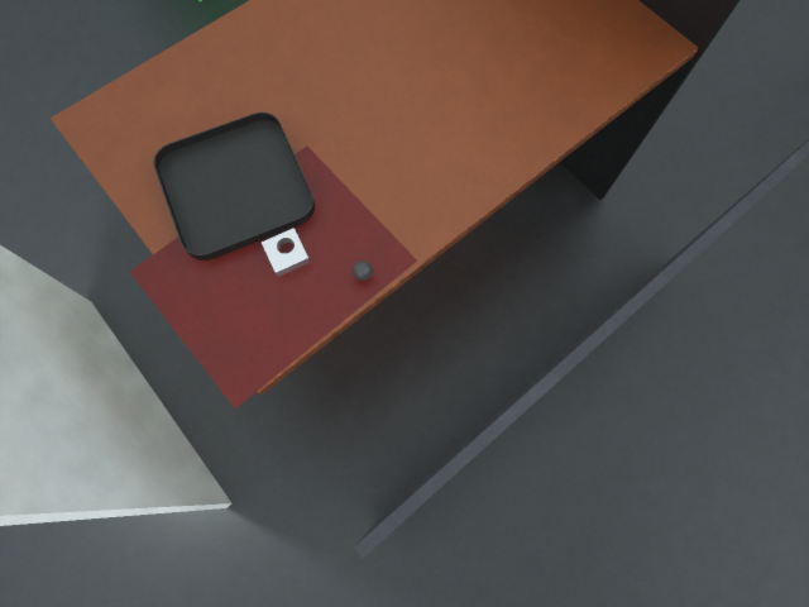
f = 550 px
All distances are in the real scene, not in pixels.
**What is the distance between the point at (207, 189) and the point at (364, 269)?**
roughly 39.1cm

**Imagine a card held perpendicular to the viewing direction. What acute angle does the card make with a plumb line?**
roughly 71°

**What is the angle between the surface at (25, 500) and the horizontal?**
roughly 90°

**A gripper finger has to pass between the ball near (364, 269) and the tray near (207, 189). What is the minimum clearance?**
roughly 14.7cm

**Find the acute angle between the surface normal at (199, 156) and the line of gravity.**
roughly 0°

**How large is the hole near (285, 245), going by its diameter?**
roughly 3.5cm

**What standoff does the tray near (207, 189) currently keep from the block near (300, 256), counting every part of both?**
roughly 1.3cm

